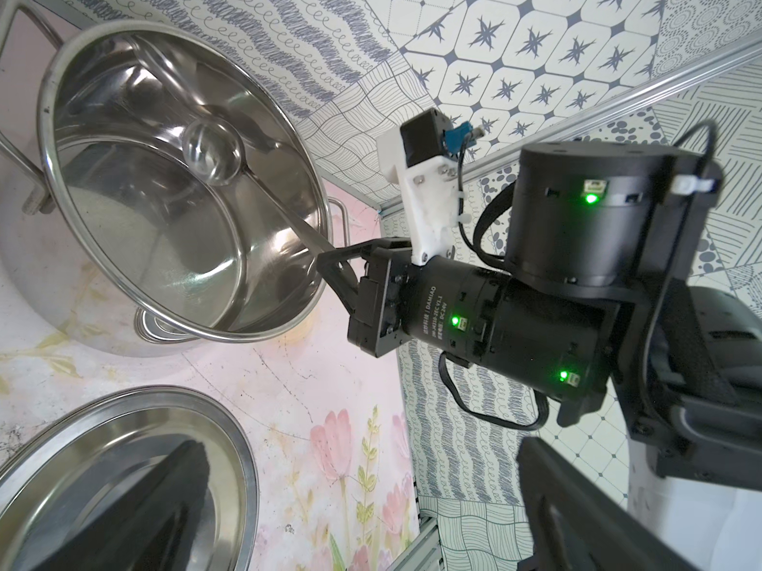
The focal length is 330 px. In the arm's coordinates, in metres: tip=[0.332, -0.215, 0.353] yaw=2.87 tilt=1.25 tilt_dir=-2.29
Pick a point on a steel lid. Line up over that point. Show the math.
Steel lid: pixel (84, 460)
Where the gripper would land: (41, 476)
Error right in the picture ≈ 0.025 m
Error up in the picture ≈ 0.012 m
Picture right, in the arm's axes = (cos(yaw), sin(yaw)) = (cos(2.87), sin(2.87)) = (-0.963, 0.268)
Picture up, in the arm's axes = (-sin(yaw), cos(yaw)) = (-0.268, -0.963)
Move = error right · picture right + error up · picture up = 0.025 · (-0.963, 0.268) + 0.012 · (-0.268, -0.963) = (-0.027, -0.005) m
Target = tip + move = (0.332, -0.215) + (-0.027, -0.005) = (0.305, -0.220) m
Distance to move = √((-0.027)² + (-0.005)²) = 0.027 m
Already lined up (within 0.02 m)? 0.027 ≥ 0.02, so no
